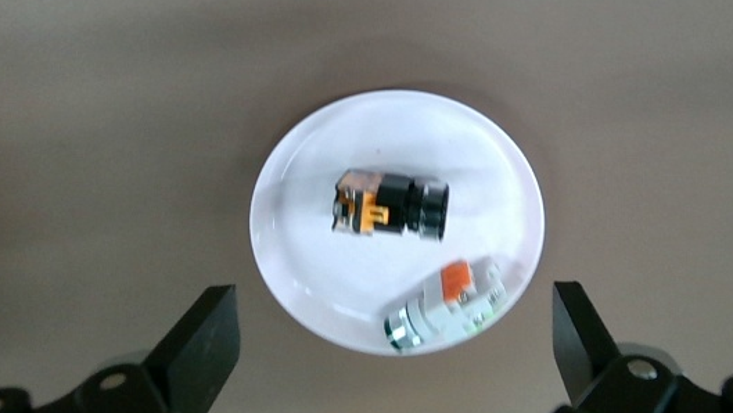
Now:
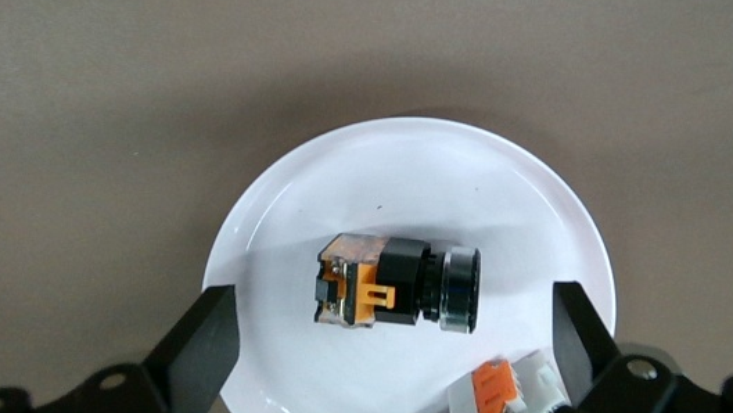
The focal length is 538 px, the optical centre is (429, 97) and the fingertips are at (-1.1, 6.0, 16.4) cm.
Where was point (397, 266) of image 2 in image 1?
[391, 194]
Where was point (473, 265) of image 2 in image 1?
[443, 196]
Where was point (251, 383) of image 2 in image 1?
[284, 271]
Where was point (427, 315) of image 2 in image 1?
[410, 228]
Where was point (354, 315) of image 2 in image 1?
[359, 226]
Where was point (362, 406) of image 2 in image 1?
[361, 290]
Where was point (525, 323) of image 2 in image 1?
[481, 237]
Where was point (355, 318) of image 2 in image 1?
[360, 228]
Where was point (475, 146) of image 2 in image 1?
[452, 112]
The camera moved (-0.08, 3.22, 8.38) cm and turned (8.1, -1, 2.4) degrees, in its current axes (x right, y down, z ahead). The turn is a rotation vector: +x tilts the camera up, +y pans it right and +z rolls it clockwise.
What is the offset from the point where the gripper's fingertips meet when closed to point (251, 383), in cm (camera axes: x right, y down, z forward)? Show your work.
Same point in image 1: (284, 271)
Lens distortion: small
With the camera's turn undone = (284, 271) rotated by (-8.1, 1, -2.4) degrees = (295, 365)
Disparity in x = 295 - 251 = 44 px
Pixels from centre = 295 - 429 = -134 px
Depth = (focal length * move right - pixels from centre * move ahead) / disparity = (538 * (-0.08) - (-134) * 8.38) / 44 = (-43.04 - (-1122.92)) / 44 = 1079.88 / 44 = 24.5 cm
Right of the camera = (x - centre x) * depth / focal length = (251 - 429) * 24.5 / 538 = -8.1 cm
Down from the camera = (y - centre y) * depth / focal length = (383 - 97) * 24.5 / 538 = 13.0 cm
Offset = (right, down, depth) - fingertips = (-8.1, 13.0, 24.5) - (-1.1, 6.0, 16.4) = (-7.0, 7.0, 8.1) cm
Would closing now pinch that exact spot? no
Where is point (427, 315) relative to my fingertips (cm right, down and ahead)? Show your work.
Same point in image 1: (410, 228)
Lens distortion: small
With the camera's turn undone = (410, 228) rotated by (-8.1, 1, -2.4) degrees = (426, 312)
Disparity in y = 312 - 315 = -3 px, too small to triangulate
Estimated depth ≈ 22.0 cm
Right of the camera = (x - centre x) * depth / focal length = (427 - 429) * 22.0 / 538 = -0.1 cm
Down from the camera = (y - centre y) * depth / focal length = (315 - 97) * 22.0 / 538 = 8.9 cm
Offset = (right, down, depth) - fingertips = (-0.1, 8.9, 22.0) - (-1.1, 6.0, 16.4) = (1.0, 2.9, 5.6) cm
Would closing now pinch that exact spot? no
